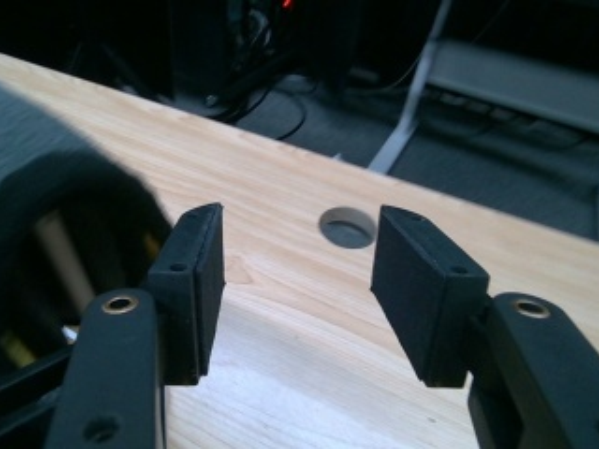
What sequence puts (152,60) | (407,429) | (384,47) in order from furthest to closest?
(384,47) > (152,60) > (407,429)

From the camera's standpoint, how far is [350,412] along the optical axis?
0.779 feet

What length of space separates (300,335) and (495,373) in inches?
8.22

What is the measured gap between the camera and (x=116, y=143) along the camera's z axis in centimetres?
40.1

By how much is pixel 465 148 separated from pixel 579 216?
0.443m

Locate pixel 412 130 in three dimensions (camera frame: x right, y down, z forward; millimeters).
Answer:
(439, -371, 1634)

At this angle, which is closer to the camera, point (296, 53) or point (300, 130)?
point (300, 130)

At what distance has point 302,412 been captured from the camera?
23.4 centimetres

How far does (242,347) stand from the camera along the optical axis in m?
0.258

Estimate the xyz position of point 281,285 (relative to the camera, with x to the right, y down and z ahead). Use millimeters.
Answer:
(-14, 44, 297)

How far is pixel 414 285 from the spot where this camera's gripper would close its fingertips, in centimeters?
3.7

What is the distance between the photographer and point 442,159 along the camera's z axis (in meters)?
1.551

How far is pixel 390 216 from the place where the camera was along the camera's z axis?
0.324ft

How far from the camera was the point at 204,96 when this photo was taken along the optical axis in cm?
165.2

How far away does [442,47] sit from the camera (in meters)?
1.403

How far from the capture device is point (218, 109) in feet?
5.423

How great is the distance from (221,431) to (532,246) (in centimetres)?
28.6

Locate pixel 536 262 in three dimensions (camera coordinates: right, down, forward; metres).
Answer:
(0.188, 0.031, 0.339)

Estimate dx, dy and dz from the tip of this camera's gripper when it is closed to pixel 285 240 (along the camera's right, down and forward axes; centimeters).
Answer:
(-1.2, 0.6, 21.6)

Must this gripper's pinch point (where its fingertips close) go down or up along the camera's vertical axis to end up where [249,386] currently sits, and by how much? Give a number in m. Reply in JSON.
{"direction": "down", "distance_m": 0.090}

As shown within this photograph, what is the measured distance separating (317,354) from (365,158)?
1312 mm

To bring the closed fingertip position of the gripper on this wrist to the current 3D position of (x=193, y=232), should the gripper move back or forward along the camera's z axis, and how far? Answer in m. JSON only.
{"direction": "back", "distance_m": 0.026}

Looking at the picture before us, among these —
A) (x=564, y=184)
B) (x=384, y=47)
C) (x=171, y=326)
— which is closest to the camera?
(x=171, y=326)

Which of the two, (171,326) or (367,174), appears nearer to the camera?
(171,326)

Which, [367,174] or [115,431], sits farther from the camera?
[367,174]

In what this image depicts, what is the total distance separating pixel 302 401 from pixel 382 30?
1.857 meters

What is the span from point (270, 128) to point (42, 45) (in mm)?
829
